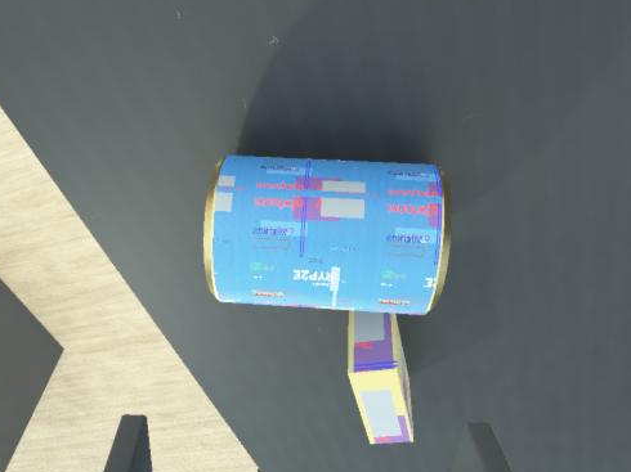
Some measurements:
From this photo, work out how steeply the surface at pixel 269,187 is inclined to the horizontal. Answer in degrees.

about 72 deg

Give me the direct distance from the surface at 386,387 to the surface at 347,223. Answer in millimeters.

about 131mm

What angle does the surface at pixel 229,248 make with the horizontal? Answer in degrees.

about 25 deg

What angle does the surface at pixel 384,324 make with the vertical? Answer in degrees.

about 0 deg

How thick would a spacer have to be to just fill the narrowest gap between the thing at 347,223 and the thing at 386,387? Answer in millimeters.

about 45mm

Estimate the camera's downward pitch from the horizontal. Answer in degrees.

about 52 deg

